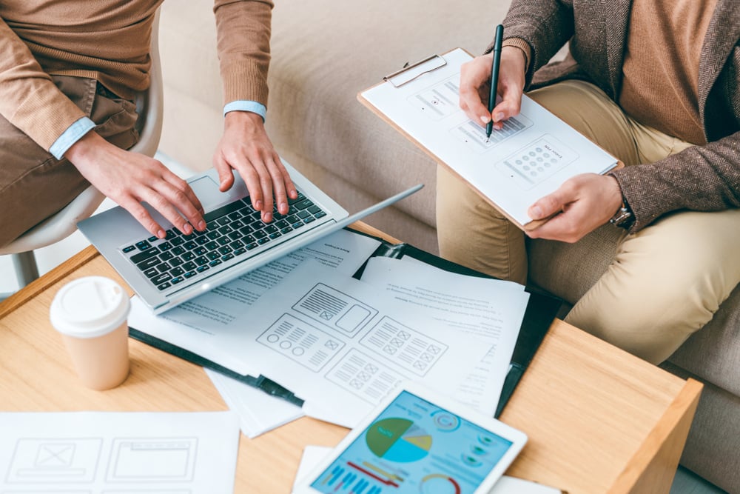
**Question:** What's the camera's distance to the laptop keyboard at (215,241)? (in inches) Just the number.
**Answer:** 41.6

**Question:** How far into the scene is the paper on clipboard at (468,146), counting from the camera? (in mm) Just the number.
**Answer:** 1120

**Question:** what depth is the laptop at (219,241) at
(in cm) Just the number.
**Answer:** 105.8

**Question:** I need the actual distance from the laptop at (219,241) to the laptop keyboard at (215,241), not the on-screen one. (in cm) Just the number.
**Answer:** 0.4

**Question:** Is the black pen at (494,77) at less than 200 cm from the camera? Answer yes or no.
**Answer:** yes

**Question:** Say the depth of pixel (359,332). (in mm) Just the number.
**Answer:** 1010

